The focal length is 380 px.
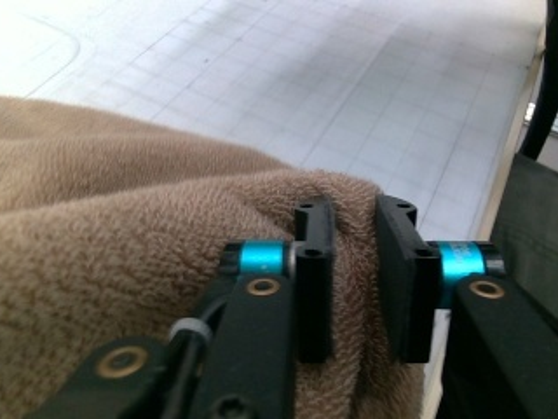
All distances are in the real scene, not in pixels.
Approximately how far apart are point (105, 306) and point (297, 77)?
0.653ft

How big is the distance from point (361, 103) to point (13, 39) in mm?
248

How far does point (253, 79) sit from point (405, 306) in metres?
0.207

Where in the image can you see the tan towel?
[119,254]

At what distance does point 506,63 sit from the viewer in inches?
9.98

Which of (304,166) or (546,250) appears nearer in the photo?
(304,166)

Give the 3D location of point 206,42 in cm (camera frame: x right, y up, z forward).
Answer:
(-5.1, 11.9, 27.5)

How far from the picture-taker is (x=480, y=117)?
0.226 metres

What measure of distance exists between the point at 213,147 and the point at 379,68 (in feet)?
0.460

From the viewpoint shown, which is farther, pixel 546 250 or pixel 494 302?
pixel 546 250

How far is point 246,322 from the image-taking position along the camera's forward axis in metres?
0.062

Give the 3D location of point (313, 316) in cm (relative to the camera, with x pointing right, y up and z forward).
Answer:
(0.8, -2.3, 8.3)

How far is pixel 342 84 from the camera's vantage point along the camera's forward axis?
24.7 cm

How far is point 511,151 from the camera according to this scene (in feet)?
0.701

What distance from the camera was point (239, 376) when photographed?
0.169ft

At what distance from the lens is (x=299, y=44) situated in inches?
10.65

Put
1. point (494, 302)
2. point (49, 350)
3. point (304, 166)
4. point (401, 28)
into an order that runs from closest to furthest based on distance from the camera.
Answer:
point (494, 302) → point (49, 350) → point (304, 166) → point (401, 28)

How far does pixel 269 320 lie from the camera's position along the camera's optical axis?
6.3 centimetres
